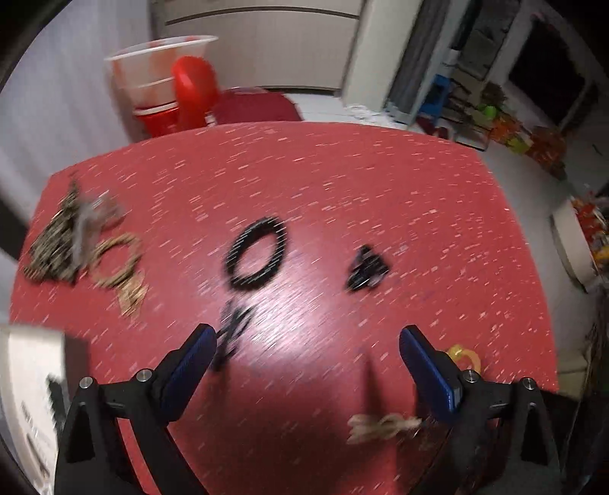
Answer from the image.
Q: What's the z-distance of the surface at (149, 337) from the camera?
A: 143 millimeters.
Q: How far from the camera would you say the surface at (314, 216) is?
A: 204 millimeters.
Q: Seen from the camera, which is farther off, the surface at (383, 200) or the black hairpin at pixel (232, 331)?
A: The surface at (383, 200).
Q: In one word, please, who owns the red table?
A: Unknown
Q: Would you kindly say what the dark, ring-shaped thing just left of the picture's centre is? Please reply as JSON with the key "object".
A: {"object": "black hair tie"}
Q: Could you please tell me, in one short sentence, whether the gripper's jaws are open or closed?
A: The gripper's jaws are open.
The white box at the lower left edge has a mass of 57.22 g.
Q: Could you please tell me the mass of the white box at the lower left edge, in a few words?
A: It is 57.22 g.
